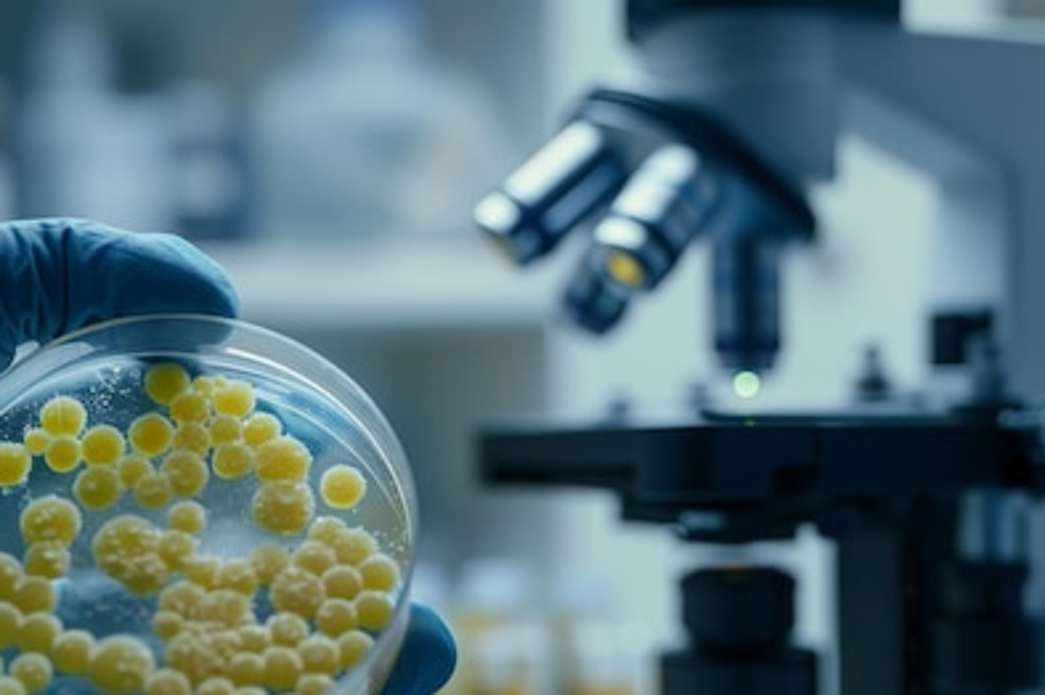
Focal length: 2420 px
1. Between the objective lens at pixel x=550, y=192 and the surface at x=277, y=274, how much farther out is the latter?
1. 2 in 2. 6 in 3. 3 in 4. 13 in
4.
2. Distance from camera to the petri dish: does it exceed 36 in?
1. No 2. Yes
1.
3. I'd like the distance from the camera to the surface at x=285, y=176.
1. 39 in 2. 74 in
1.
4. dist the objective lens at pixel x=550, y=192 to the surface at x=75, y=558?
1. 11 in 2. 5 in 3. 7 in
3.
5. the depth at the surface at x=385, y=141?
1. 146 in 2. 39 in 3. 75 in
2.
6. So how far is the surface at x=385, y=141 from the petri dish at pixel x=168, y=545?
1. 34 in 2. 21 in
2.
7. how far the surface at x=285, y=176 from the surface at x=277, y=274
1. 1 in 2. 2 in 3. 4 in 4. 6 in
3.
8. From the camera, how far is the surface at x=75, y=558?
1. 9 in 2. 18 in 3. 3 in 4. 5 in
2.
